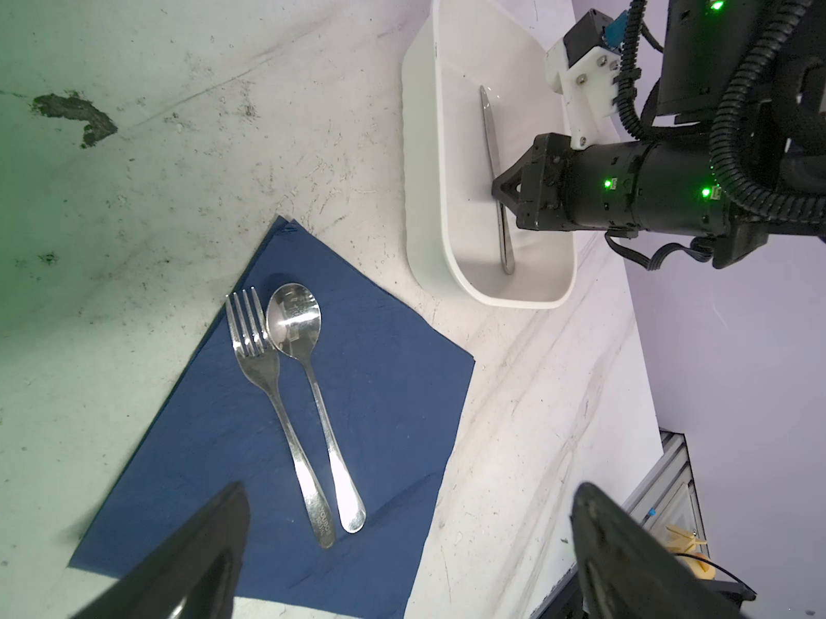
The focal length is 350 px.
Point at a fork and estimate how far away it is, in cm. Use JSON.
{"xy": [256, 355], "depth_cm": 21.8}
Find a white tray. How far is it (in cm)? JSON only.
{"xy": [470, 48], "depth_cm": 33.7}
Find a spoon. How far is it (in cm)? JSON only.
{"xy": [291, 316], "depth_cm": 21.7}
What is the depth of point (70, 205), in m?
0.180
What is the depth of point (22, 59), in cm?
17.5
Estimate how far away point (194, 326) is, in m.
0.205
